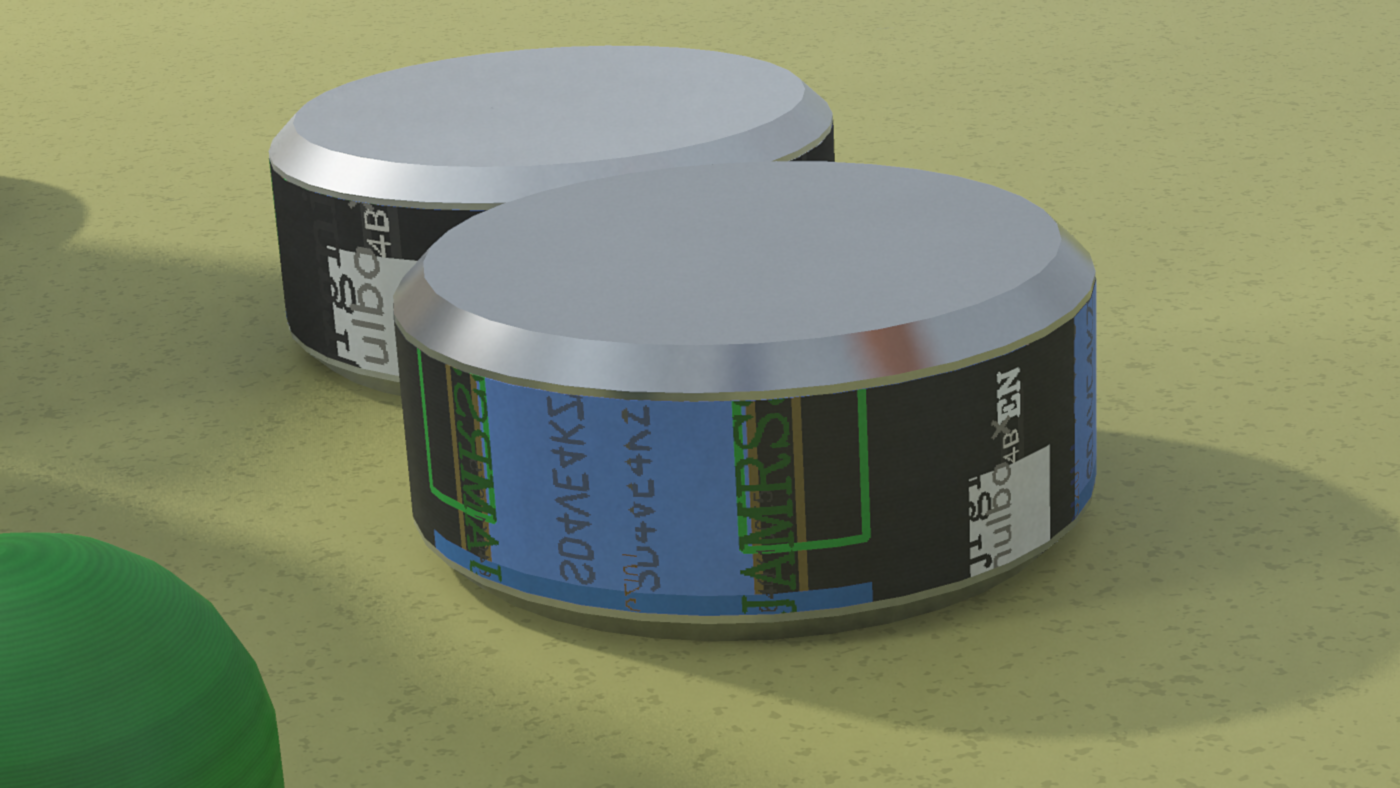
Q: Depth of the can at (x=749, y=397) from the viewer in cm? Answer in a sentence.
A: Measured from the camera, the can at (x=749, y=397) is 28 cm away.
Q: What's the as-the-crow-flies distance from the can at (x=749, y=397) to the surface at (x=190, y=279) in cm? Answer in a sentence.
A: Going straight from the can at (x=749, y=397) to the surface at (x=190, y=279) covers 18 cm.
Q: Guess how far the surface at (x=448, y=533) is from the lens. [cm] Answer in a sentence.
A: From the lens, the surface at (x=448, y=533) is about 30 cm away.
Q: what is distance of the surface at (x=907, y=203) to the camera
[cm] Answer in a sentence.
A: From where the picture was taken, the surface at (x=907, y=203) is about 33 cm away.
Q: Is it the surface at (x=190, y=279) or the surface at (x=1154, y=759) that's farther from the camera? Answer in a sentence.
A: Between the surface at (x=1154, y=759) and the surface at (x=190, y=279), the one that lies farther from the camera is the surface at (x=190, y=279).
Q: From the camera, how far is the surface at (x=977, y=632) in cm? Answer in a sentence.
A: The picture puts the surface at (x=977, y=632) at a depth of 29 cm.
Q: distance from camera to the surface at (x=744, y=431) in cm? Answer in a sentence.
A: The z-distance from the camera to the surface at (x=744, y=431) is 28 cm.
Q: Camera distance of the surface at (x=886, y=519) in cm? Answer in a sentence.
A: The surface at (x=886, y=519) lies at roughly 28 cm from the camera.
